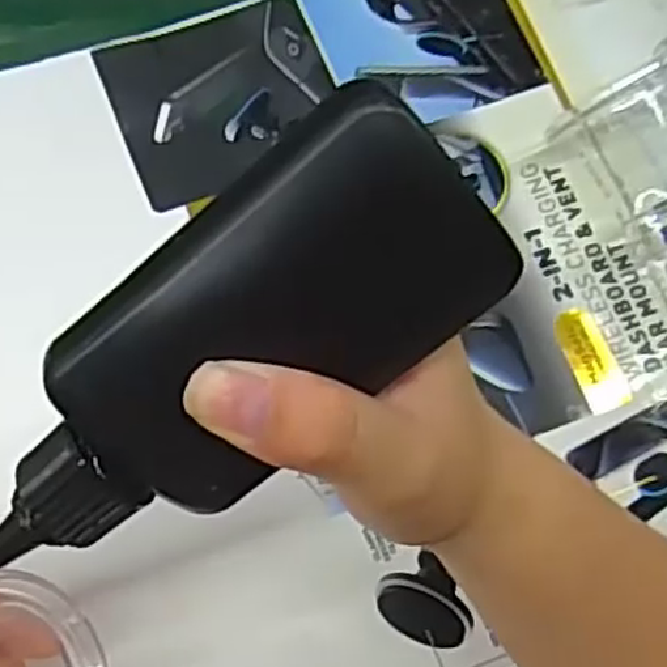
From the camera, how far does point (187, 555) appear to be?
1.116ft

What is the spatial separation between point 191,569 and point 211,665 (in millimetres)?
35

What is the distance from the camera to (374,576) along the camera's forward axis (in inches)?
13.94

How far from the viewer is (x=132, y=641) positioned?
1.071ft

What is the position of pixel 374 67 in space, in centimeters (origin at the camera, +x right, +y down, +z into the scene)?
(1.5, -11.4, 42.6)

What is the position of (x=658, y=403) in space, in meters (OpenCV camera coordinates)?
(0.128, 0.030, 0.401)

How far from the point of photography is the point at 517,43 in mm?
442

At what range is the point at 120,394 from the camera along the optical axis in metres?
0.188

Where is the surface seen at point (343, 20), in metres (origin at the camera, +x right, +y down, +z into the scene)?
(0.002, -0.136, 0.428)

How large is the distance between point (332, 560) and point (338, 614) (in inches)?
0.78

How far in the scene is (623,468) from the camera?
0.390m

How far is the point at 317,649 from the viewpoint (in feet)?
1.120

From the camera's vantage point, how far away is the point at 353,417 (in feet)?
0.612

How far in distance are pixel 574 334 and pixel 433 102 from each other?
11.6 cm

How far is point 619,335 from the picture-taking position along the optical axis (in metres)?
0.408

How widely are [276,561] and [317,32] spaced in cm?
22.9

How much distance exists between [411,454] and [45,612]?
0.115 metres
